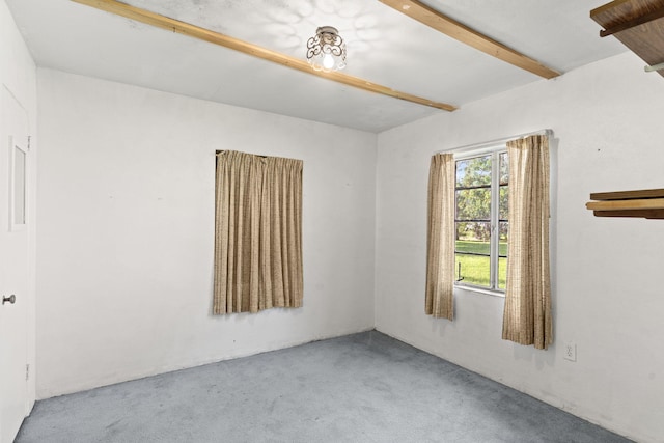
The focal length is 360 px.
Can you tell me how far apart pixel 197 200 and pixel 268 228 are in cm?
77

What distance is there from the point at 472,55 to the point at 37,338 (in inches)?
153

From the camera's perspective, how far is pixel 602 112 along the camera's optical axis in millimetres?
2578

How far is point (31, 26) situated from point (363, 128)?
125 inches

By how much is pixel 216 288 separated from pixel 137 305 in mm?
690

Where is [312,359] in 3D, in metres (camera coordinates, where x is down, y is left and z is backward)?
(1.41, 0.20, -3.69)

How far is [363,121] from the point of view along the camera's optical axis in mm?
4219

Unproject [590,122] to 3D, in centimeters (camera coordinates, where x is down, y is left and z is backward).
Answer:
(-72, -188, -263)

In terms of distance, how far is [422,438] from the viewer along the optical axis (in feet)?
7.82

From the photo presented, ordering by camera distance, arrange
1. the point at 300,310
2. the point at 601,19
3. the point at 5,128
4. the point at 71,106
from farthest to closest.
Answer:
the point at 300,310 > the point at 71,106 > the point at 5,128 > the point at 601,19

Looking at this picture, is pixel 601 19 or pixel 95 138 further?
pixel 95 138

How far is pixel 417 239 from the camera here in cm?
410

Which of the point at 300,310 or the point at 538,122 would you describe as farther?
the point at 300,310

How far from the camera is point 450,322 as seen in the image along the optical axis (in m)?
3.69

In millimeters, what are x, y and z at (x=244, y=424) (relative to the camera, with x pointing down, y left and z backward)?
(1406, 606, -2504)

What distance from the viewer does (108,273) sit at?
10.1 ft

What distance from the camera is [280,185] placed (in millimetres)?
3971

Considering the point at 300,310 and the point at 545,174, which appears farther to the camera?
the point at 300,310

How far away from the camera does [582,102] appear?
8.80 feet

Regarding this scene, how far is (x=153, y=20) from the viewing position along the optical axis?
2.08 meters

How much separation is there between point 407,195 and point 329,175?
954 millimetres

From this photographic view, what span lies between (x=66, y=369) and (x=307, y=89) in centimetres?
307

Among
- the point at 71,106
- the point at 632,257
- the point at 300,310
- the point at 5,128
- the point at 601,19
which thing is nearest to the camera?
the point at 601,19
